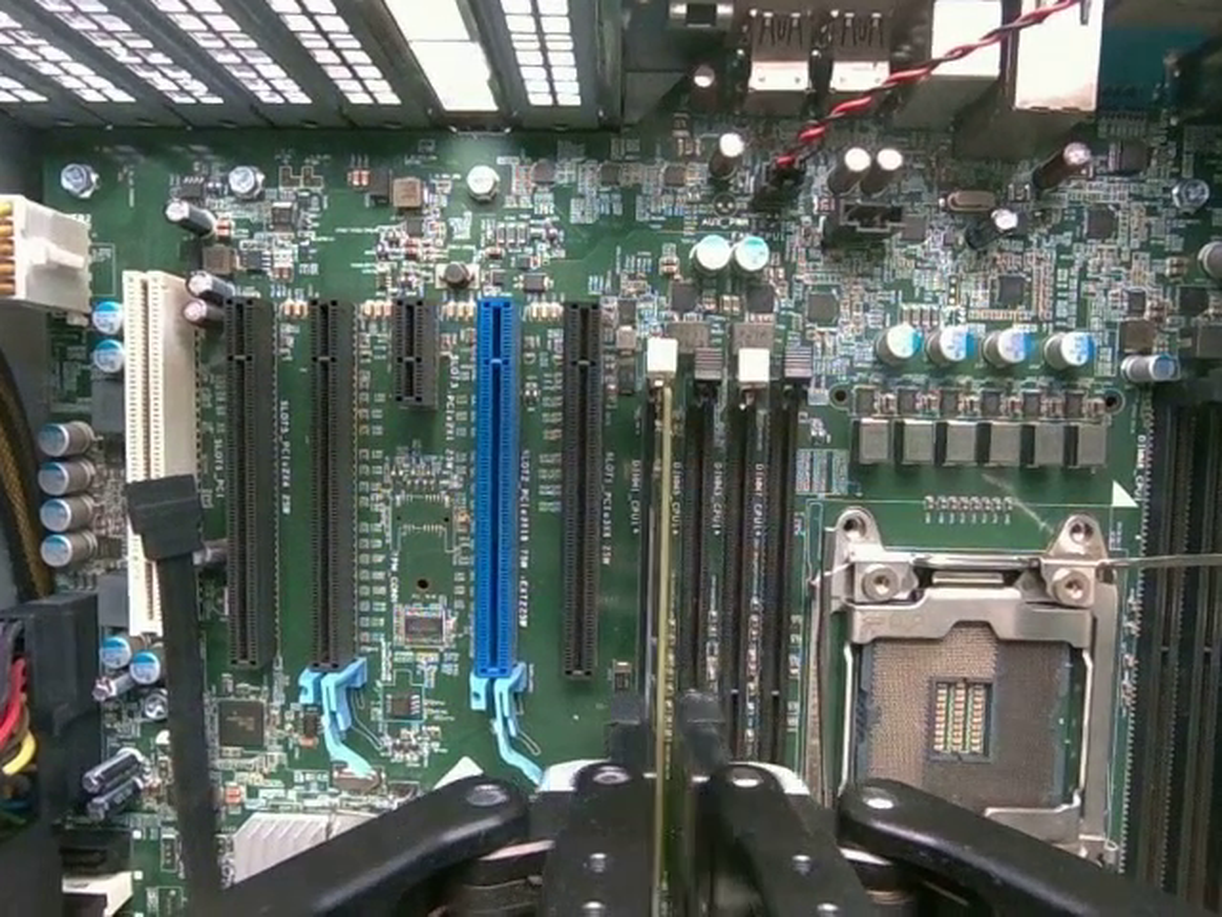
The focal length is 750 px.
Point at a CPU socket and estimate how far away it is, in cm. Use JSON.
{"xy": [965, 707], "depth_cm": 18.7}
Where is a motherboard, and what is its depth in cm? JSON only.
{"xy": [438, 228], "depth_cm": 18.5}
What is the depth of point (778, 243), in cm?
18.4
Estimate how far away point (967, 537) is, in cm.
18.6
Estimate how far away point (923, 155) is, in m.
0.182
